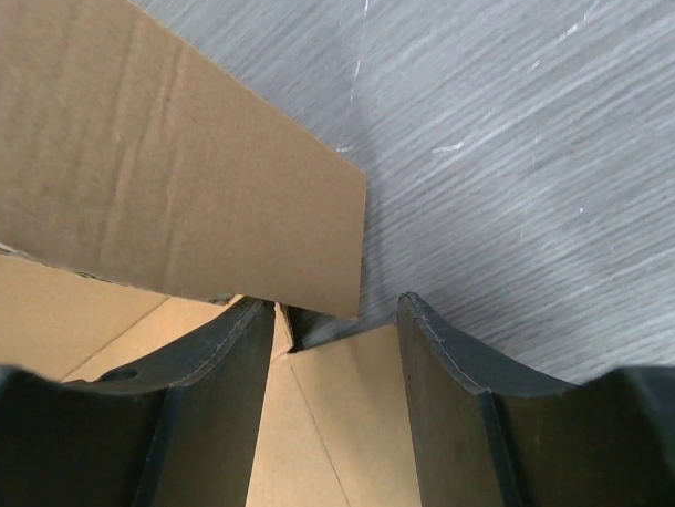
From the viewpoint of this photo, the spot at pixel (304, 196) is 145 mm away.
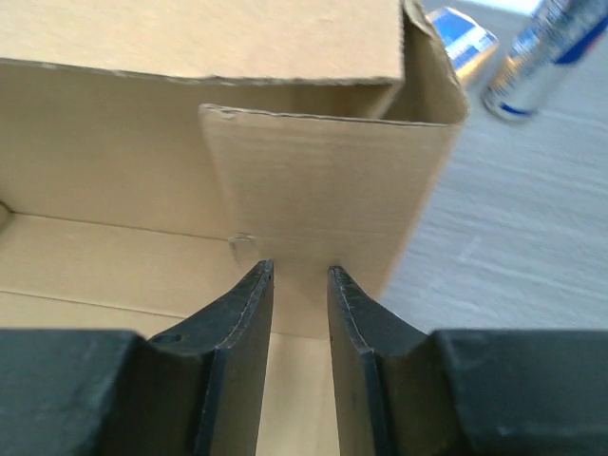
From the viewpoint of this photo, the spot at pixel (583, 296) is 271 mm away.
